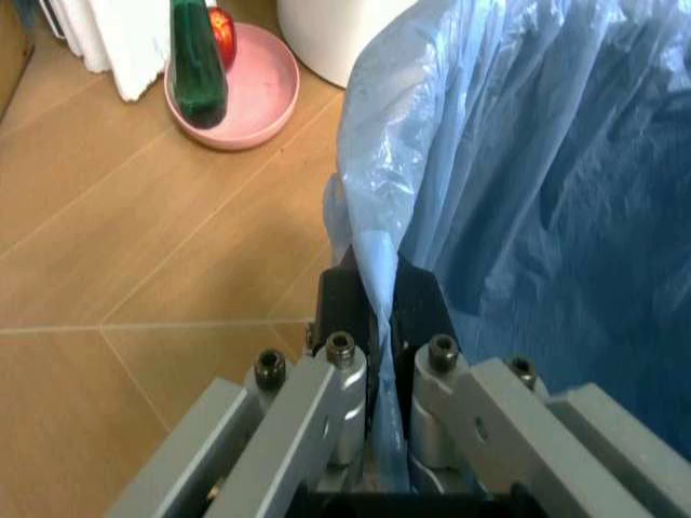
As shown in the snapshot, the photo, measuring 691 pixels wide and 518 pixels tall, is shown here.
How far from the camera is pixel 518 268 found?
0.769 ft

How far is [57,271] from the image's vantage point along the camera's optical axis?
442 mm

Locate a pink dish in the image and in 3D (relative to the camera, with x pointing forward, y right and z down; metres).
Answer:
(259, 92), at (0.588, -0.139, -0.214)

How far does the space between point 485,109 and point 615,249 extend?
0.366ft

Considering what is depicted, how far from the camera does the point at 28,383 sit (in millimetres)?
391

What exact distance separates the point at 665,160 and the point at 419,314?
0.168 metres

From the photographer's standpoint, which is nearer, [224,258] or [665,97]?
[665,97]

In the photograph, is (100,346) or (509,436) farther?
(100,346)

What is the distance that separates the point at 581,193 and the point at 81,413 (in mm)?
492

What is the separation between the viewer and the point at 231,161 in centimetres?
54.1

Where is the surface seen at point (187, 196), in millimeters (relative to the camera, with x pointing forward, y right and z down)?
(506, -224, -70)

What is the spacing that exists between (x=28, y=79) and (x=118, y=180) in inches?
8.38

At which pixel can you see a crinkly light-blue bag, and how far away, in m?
(539, 162), 0.192 m

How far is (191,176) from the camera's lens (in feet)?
1.708

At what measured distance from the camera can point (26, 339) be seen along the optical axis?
40.8cm

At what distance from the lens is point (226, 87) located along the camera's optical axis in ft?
1.779

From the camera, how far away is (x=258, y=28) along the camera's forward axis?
2.018 ft

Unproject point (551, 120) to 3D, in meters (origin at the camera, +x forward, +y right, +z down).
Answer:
(0.177, 0.106, -0.054)
